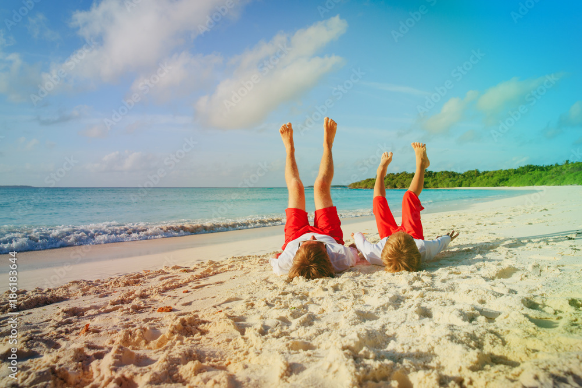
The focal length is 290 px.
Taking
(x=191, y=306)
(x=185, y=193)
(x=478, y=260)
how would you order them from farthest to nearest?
(x=185, y=193)
(x=478, y=260)
(x=191, y=306)

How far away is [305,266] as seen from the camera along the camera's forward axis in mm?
3078

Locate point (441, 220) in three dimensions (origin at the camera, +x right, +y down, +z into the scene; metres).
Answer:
(4.52, 0.79, 8.63)

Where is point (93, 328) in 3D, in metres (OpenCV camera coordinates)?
(-1.49, 1.02, 2.17)

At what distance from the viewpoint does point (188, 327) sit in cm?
207

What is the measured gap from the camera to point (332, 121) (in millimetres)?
4047

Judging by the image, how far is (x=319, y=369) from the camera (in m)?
1.47

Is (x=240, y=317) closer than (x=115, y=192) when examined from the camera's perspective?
Yes

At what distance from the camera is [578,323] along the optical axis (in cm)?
167

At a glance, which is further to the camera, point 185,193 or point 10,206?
point 185,193

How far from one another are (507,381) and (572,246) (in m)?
3.40

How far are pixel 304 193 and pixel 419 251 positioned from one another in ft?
5.15

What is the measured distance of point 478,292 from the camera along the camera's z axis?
225cm

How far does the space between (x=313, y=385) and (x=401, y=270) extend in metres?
2.12

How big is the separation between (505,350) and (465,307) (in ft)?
1.84

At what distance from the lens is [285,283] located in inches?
118

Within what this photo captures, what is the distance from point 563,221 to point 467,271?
4.44 meters

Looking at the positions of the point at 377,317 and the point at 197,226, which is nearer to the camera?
the point at 377,317

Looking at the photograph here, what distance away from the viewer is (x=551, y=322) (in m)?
1.75

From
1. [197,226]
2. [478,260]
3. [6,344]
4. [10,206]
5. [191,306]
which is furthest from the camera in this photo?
[10,206]

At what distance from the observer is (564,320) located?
68.2 inches

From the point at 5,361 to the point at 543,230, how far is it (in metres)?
6.91

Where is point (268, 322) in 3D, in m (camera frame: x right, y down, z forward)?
(-0.16, 0.93, 2.08)
